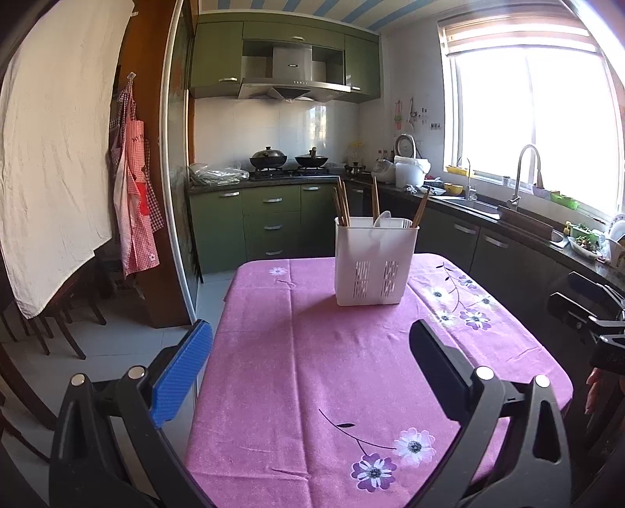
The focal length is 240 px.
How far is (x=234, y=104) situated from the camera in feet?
6.105

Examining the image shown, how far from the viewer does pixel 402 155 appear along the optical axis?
1.748 meters

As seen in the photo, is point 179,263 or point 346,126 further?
point 346,126

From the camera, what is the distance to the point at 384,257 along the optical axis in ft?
1.324

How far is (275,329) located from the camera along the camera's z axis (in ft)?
1.273

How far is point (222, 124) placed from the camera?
6.217 ft

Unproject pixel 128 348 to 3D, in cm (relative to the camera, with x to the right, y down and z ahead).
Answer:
(-113.7, 58.1, 110.6)

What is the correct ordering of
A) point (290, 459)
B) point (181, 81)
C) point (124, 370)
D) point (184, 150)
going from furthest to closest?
point (184, 150), point (181, 81), point (124, 370), point (290, 459)

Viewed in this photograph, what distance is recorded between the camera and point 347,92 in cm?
174.9

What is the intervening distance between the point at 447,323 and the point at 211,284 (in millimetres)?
1847

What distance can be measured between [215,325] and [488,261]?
5.132 feet

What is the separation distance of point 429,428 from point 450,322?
233 mm

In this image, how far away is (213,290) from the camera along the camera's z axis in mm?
1789

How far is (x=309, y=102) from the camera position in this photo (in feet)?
6.901

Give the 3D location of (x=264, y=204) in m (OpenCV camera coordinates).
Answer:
(-0.349, -0.403, 1.814)

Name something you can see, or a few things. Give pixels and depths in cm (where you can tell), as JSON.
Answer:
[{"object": "white utensil holder", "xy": [374, 266], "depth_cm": 41.1}, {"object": "spoon", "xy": [382, 216]}]

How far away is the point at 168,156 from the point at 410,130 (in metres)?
1.898

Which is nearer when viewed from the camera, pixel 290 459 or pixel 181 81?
pixel 290 459
